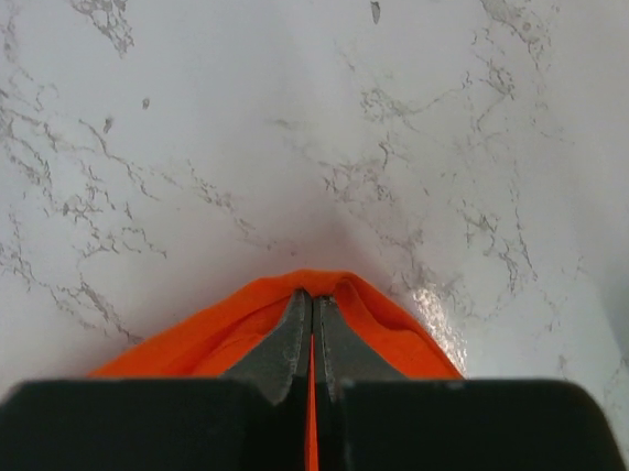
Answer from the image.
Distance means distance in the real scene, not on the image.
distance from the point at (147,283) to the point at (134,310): 18 mm
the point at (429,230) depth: 236 mm
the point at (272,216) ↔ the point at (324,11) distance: 119 mm
